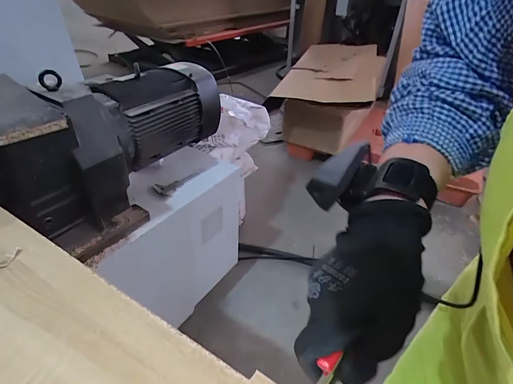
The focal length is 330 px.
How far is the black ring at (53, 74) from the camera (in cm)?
63.9
